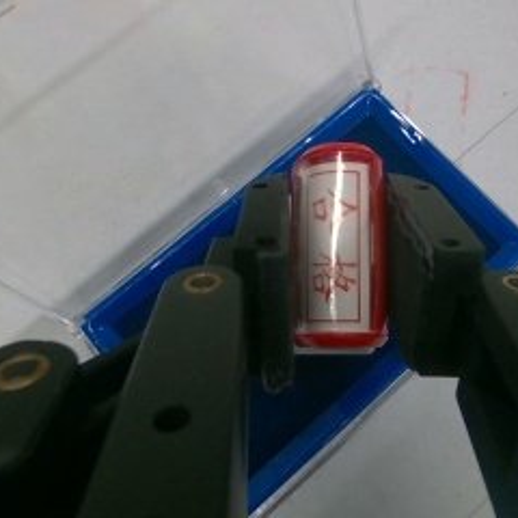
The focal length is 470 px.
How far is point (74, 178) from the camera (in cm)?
18.4
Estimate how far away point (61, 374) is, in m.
0.06
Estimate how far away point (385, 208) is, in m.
0.11
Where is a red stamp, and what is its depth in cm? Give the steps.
Location: (339, 249)
Edges: (337, 143), (337, 352)
Size in the image = 352 - 143 = 209 px
Physical size ≈ 4.8 cm
Distance = focal length × physical size / size in the image = 470 × 4.8 / 209 = 10.8 cm
